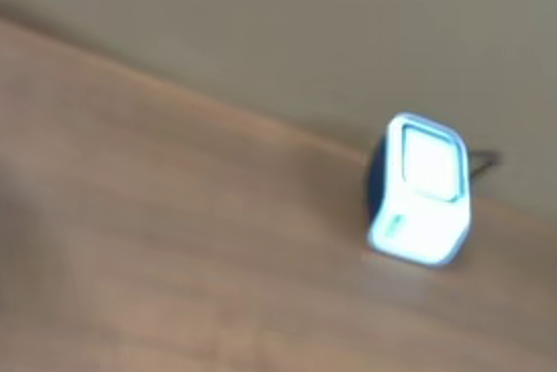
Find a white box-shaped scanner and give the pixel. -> (419,191)
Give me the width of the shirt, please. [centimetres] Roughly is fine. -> I'd need a view that shows the shirt, and this one doesn't.
